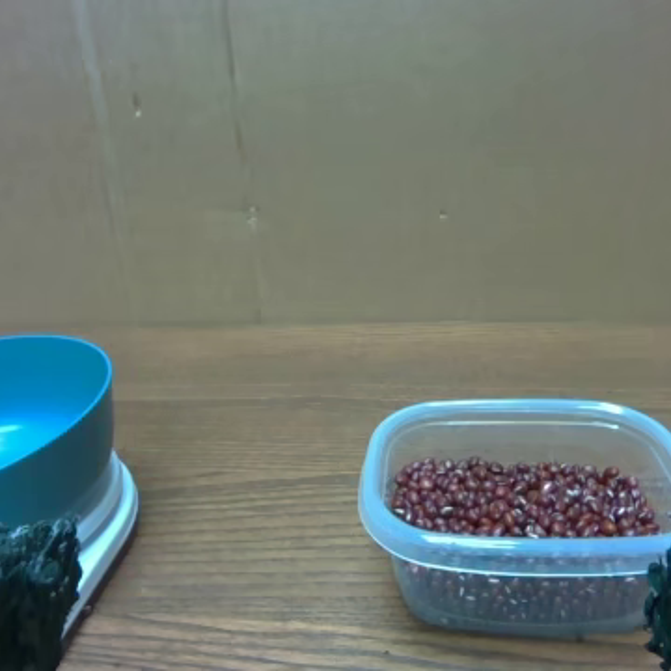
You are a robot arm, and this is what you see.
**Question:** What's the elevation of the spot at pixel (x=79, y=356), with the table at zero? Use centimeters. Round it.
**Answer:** 10cm

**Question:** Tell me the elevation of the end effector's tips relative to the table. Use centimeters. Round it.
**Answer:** 19cm

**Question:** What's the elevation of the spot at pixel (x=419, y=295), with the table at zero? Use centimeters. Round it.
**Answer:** 3cm

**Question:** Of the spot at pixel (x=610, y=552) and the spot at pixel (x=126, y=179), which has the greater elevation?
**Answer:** the spot at pixel (x=126, y=179)

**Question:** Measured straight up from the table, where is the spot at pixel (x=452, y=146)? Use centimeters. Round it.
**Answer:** 18cm

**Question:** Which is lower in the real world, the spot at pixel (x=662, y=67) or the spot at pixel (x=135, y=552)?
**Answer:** the spot at pixel (x=135, y=552)

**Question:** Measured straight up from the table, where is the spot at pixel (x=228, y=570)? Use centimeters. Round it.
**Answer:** 0cm

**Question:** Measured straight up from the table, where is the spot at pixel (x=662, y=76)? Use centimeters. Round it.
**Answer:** 23cm

